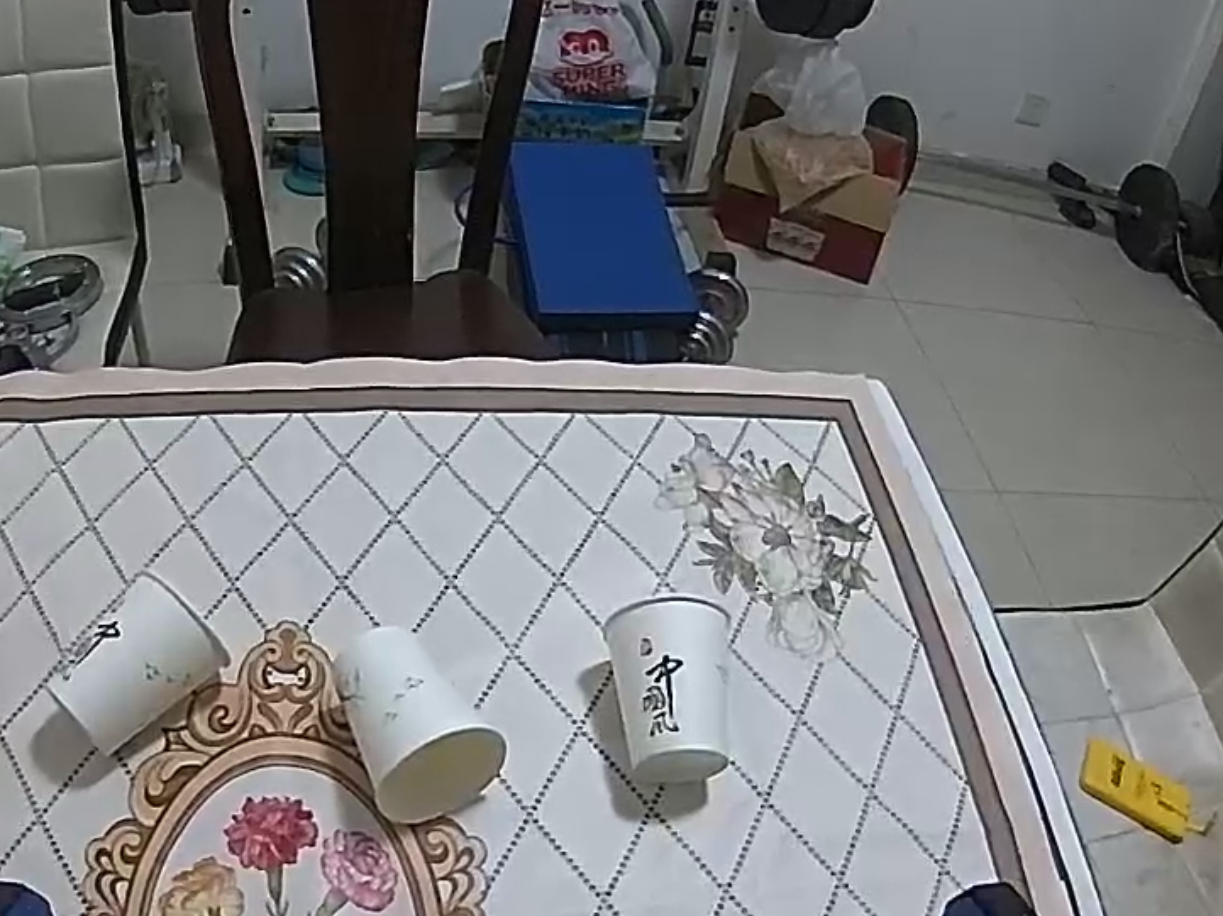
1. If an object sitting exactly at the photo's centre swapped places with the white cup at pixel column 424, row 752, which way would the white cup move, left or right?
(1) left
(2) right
(2) right
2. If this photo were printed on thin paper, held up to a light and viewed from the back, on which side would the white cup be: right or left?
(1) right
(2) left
(1) right
